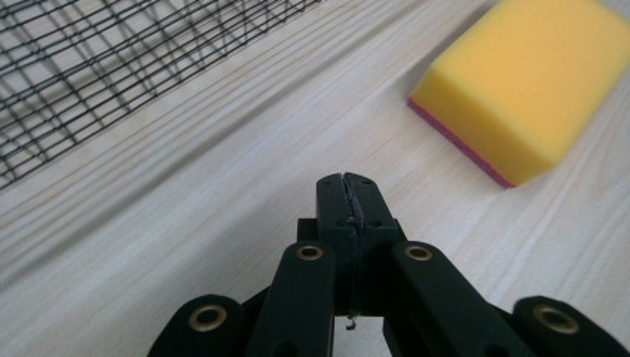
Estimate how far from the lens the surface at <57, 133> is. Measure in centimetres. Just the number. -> 14.4
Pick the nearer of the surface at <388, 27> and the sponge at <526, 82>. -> sponge at <526, 82>
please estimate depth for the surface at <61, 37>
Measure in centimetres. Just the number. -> 16.0
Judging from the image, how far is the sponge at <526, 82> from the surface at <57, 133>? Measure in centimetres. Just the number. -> 21.5
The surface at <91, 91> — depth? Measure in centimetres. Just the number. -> 15.2
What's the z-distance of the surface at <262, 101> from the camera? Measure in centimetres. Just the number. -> 16.2
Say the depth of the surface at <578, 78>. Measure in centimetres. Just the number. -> 15.4
